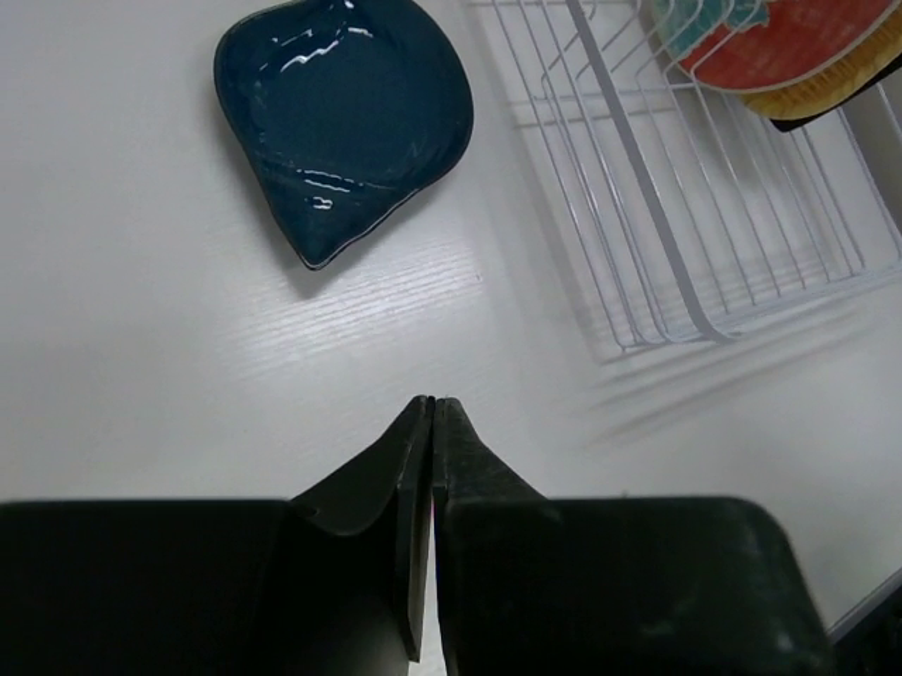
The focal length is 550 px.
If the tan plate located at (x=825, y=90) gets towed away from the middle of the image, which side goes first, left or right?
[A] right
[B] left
A
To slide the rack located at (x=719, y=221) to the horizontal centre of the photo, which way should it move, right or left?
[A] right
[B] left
B
